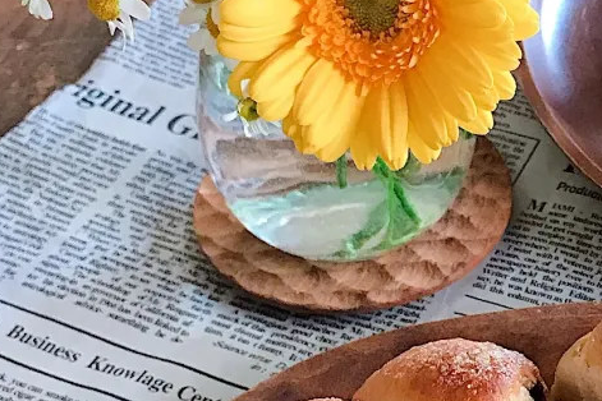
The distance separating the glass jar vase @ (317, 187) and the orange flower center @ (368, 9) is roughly 4.3 inches.
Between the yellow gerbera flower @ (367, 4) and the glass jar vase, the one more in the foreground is the yellow gerbera flower.
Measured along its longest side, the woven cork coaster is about 3.7 inches.
